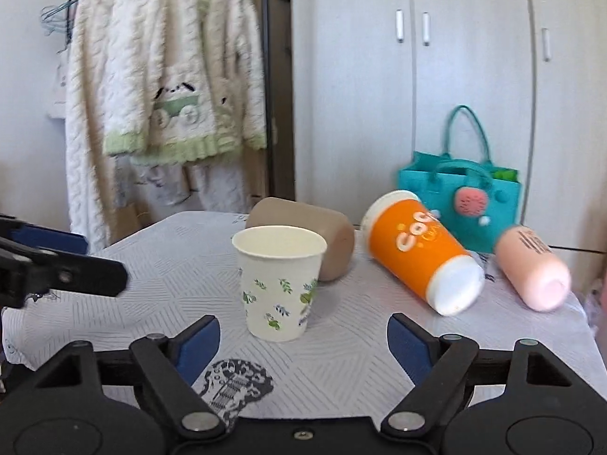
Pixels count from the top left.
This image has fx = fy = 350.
> Should a gripper that must stay clear of the leaf-printed paper cup at column 278, row 259 avoid moving left from the orange cup at column 400, row 231, as seen by the camera?
yes
> Would the orange cup at column 400, row 231 appear on the left or right if this photo were shown mirrored?
left
